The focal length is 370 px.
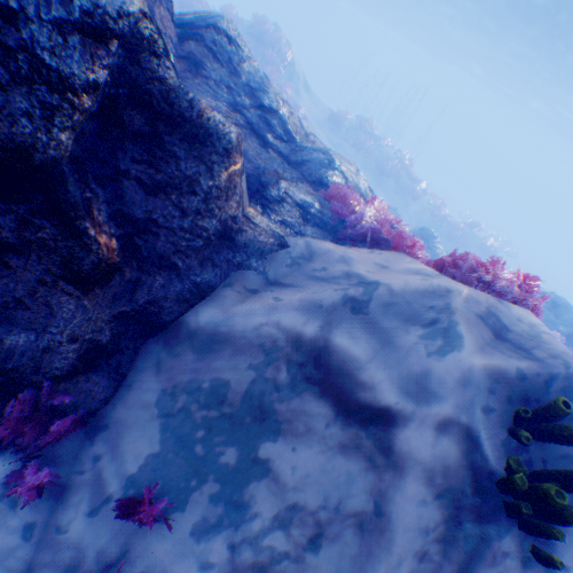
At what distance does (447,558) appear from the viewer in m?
2.87

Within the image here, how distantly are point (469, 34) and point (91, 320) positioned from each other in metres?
43.2

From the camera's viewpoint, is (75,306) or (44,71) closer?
(44,71)

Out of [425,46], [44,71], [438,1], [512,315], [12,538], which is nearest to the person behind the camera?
[44,71]

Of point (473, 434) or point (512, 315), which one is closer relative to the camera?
point (473, 434)

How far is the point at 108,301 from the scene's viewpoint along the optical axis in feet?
10.9

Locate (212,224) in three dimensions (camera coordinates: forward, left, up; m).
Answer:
(3.92, 0.78, 0.65)

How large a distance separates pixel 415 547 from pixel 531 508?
0.99 m

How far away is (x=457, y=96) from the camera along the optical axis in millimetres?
73489

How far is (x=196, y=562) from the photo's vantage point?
288 centimetres

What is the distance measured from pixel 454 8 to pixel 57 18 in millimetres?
38593

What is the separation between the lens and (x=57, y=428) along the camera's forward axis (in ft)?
10.4

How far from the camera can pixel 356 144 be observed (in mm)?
23515

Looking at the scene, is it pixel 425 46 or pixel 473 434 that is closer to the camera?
pixel 473 434

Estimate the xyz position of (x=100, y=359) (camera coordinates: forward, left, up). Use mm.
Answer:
(3410, 1752, -693)

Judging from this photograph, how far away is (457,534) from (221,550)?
1.96 meters

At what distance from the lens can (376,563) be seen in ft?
9.40

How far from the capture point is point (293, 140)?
6537mm

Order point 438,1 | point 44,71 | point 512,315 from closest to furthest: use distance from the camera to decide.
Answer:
point 44,71
point 512,315
point 438,1

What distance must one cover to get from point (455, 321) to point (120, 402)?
3421mm

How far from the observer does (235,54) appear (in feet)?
20.3

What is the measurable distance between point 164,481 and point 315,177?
191 inches

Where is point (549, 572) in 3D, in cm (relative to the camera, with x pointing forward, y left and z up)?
(282, -212, -231)
